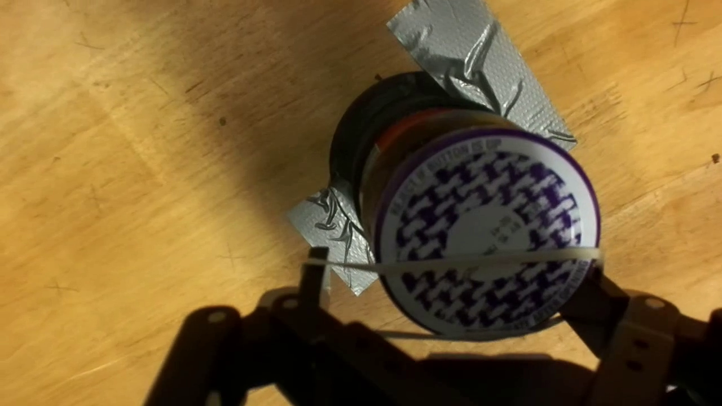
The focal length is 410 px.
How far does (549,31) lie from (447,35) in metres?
0.06

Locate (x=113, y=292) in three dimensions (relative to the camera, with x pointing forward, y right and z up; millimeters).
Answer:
(268, -162, -57)

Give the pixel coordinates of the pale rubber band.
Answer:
(428, 263)

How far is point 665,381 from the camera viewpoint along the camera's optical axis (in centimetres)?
8.1

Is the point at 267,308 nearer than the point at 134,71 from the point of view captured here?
Yes

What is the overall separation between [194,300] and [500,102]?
229 mm

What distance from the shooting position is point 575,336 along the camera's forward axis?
0.950ft

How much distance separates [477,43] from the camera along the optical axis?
0.23 meters

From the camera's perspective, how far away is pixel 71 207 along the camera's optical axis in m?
0.25

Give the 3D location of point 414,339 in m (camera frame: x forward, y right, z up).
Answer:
(0.287, 0.035, -0.093)

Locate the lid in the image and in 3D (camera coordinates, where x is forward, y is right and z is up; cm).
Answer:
(485, 220), at (11.9, 3.5, -0.4)

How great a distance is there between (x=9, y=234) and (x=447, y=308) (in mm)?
276

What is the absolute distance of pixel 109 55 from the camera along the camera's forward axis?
0.23 meters

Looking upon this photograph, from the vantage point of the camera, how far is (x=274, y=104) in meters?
0.24

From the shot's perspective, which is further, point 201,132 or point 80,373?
point 80,373

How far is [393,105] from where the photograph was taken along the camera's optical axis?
224mm

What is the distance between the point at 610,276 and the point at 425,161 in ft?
0.75

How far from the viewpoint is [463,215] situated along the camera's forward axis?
0.390ft
